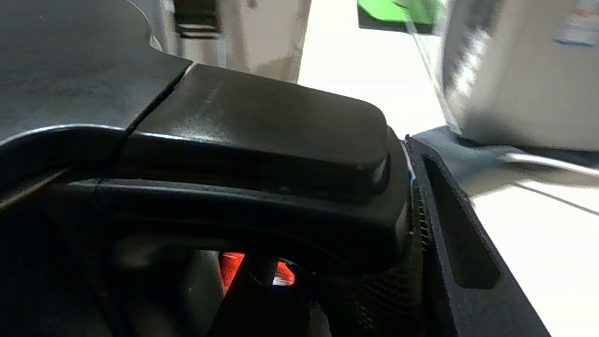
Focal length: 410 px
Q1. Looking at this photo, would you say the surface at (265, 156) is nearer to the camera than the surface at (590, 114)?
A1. yes

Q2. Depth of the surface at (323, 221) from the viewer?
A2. 6.7 centimeters

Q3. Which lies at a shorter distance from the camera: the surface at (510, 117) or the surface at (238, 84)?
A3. the surface at (238, 84)

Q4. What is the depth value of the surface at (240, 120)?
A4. 7.2 centimeters

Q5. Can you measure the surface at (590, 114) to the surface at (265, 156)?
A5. 60.8 centimeters

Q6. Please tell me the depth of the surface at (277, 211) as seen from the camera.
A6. 6.7 centimeters

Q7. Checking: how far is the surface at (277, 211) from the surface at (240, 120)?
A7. 1.7 centimeters

